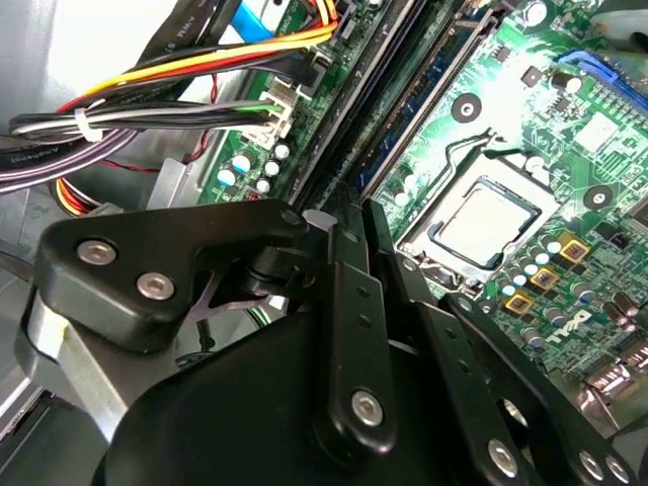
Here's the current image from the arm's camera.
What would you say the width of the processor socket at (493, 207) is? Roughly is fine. Roughly 6 cm.
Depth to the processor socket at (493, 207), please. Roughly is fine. Roughly 18 cm.
